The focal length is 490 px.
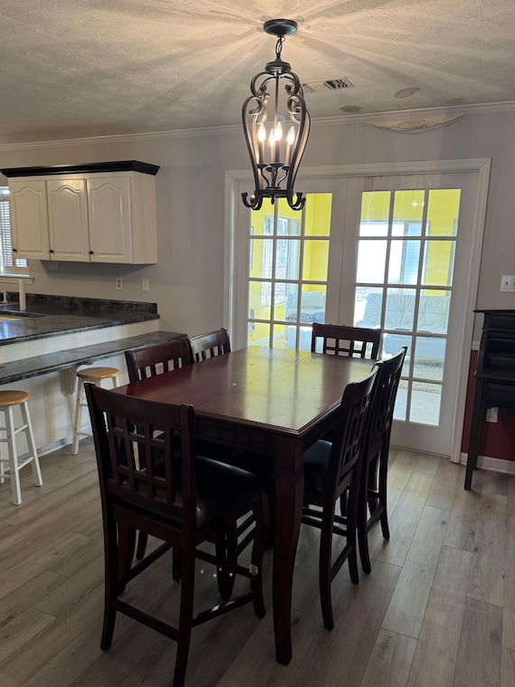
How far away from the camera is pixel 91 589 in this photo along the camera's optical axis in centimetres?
207

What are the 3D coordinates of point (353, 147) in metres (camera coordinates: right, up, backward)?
(0.67, 1.38, -3.50)

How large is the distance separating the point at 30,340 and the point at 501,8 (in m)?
3.00

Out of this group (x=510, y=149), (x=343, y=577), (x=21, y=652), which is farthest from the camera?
(x=510, y=149)

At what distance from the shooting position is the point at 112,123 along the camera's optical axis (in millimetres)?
3809

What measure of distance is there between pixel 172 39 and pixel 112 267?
8.38 ft

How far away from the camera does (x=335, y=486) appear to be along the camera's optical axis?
1.84 meters

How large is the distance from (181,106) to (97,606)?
2.97 metres

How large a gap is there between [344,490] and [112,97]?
2742 mm

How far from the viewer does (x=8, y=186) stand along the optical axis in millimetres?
4628

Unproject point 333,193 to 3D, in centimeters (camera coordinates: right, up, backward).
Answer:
(56, 111, -366)

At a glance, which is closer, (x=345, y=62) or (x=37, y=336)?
(x=345, y=62)

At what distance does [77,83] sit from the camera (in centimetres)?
286

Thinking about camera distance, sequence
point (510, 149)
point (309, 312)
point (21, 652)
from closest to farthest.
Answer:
point (21, 652)
point (510, 149)
point (309, 312)

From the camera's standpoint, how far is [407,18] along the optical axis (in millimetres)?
2009

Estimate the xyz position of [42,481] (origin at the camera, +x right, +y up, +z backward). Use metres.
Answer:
(-1.34, -0.86, -3.01)

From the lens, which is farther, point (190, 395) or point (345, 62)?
point (345, 62)

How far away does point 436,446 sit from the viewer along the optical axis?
3.61m

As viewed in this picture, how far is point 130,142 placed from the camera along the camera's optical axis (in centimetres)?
419

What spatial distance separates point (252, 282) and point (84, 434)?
1746 millimetres

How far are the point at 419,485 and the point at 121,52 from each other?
2965 millimetres

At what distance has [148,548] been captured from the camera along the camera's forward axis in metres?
2.40

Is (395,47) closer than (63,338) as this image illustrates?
Yes
